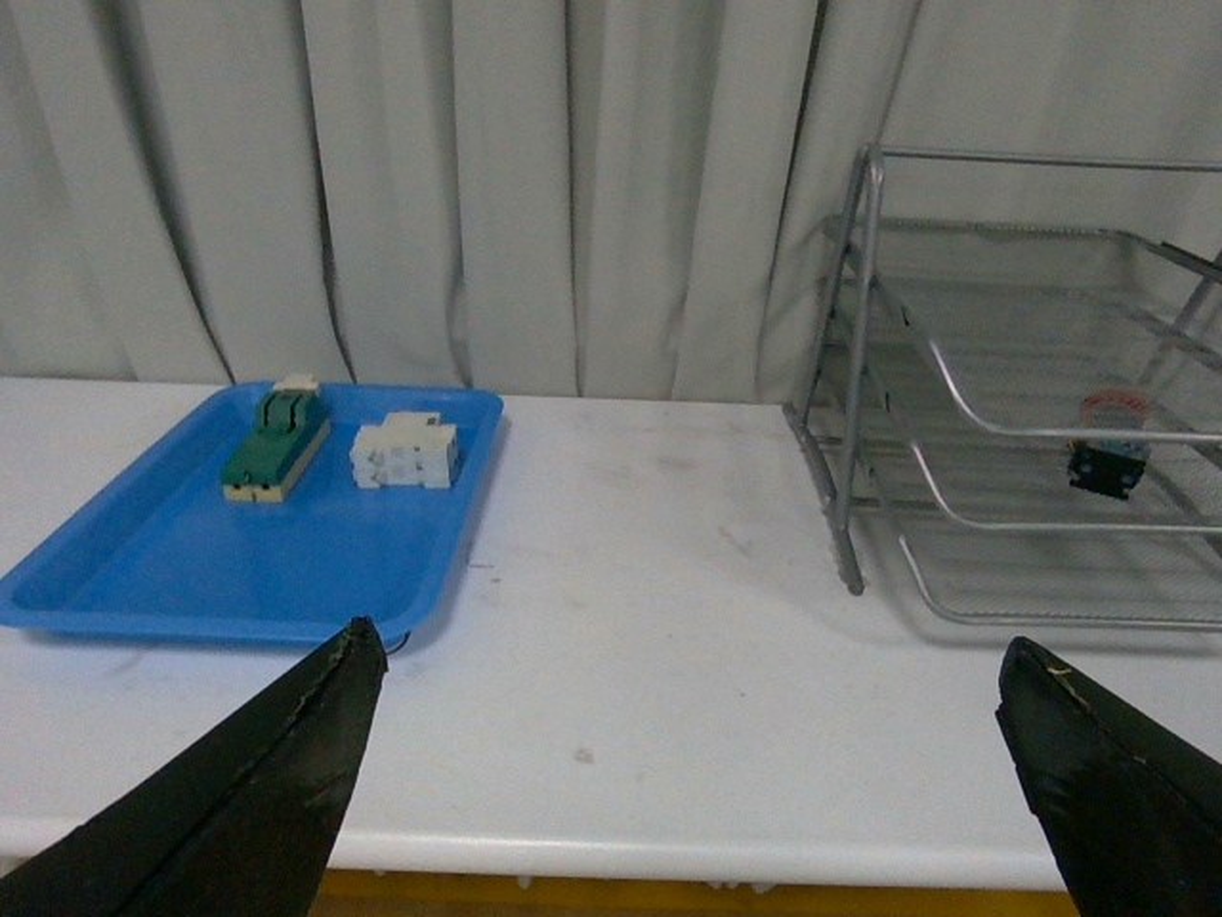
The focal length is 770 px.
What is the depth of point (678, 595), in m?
0.510
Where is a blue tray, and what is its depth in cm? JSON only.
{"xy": [159, 558], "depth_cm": 52.4}
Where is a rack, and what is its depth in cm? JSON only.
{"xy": [1096, 362], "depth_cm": 66.7}
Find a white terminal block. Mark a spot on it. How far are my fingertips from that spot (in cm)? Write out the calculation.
Where the fingertips would meet: pixel (677, 630), depth ≈ 10.2 cm
White terminal block: pixel (409, 447), depth ≈ 59.2 cm
Ahead = object depth - fingertip depth = 59.2 - 10.2 = 49.0 cm
Right of the fingertips ≈ -16.5 cm
Down from the fingertips ≈ -3.8 cm
Straight-line distance = √(ahead² + right² + down²) = √(49.0² + (-16.5)² + (-3.8)²) = 51.8 cm
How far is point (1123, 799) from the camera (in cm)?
7.8
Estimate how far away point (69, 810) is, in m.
0.360
